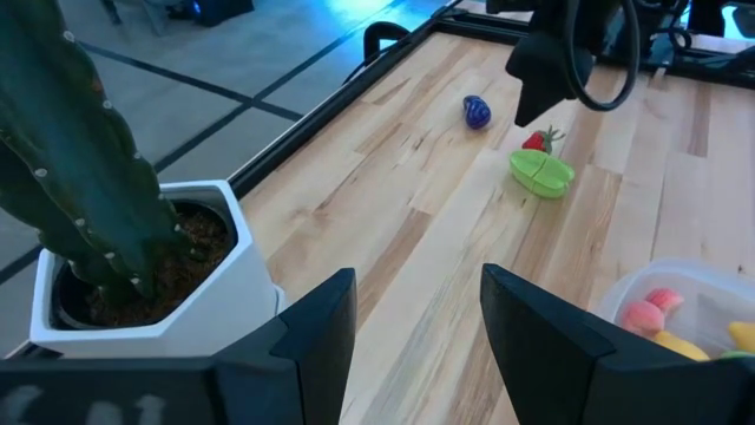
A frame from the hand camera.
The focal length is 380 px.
What's the left-right and up-down distance between where the gripper is pointing and the ribbed cactus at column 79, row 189?
[a] 15.6 centimeters right / 0.5 centimeters up [b] 15.6 centimeters left / 0.5 centimeters up
-> b
In the image from the wrist camera, what shift lines the gripper up on the white hexagonal pot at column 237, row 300?
[a] 11.0 centimeters left / 8.9 centimeters down [b] 11.0 centimeters left / 8.9 centimeters up [c] 11.0 centimeters right / 8.9 centimeters down [d] 11.0 centimeters right / 8.9 centimeters up
-> a
Depth to the ribbed cactus, please.
[a] 47.5 centimeters [b] 76.7 centimeters [c] 29.4 centimeters [d] 18.2 centimeters
-> d
how far ahead along the gripper direction is the white hexagonal pot
[a] 25.0 centimeters [b] 13.1 centimeters [c] 6.8 centimeters [d] 3.6 centimeters
-> b
